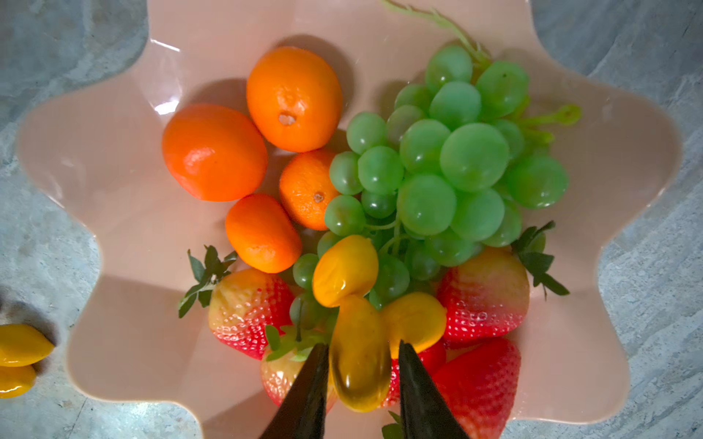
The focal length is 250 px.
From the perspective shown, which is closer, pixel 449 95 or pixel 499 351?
pixel 449 95

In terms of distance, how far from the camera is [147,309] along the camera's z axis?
12.8cm

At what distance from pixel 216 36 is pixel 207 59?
1.1 centimetres

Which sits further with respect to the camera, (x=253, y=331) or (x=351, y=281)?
(x=253, y=331)

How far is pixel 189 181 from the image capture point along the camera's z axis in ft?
0.361

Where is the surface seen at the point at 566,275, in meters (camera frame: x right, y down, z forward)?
(0.096, 0.026, 0.116)

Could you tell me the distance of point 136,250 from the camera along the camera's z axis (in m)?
0.124

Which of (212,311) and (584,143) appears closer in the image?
(584,143)

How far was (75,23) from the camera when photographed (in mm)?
149

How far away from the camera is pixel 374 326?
0.086 metres

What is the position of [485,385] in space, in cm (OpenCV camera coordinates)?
(5.3, 6.8, 10.6)

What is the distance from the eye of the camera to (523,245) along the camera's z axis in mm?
104

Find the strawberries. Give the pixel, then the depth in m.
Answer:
[483, 292], 0.109 m

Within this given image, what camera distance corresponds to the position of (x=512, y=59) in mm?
98

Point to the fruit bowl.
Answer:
(115, 171)

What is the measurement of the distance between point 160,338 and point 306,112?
0.434 ft

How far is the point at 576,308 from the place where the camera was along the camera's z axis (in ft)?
0.373

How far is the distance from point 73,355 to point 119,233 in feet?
0.170

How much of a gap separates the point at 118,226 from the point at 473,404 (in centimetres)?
17.7
